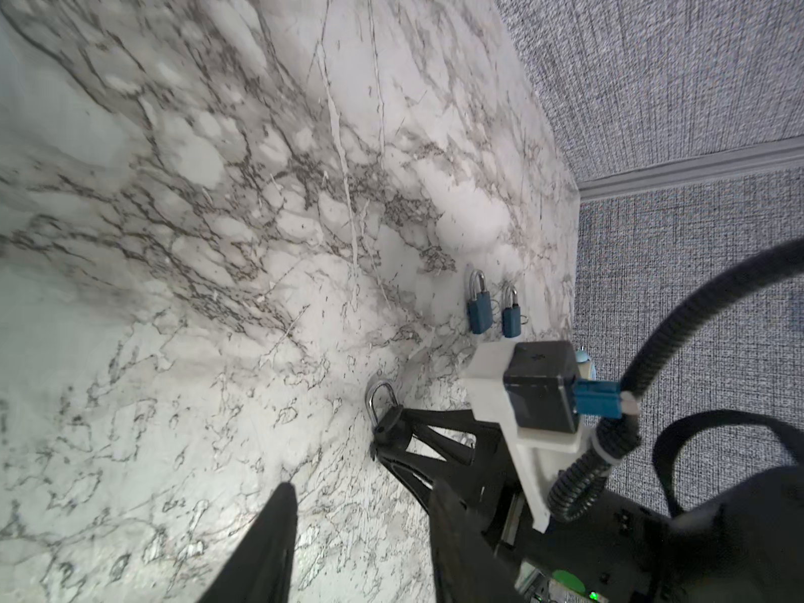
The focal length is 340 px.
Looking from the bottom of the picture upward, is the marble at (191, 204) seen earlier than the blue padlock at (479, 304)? No.
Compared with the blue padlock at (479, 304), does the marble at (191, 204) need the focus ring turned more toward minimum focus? Yes.
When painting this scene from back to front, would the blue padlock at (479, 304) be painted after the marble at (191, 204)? No.
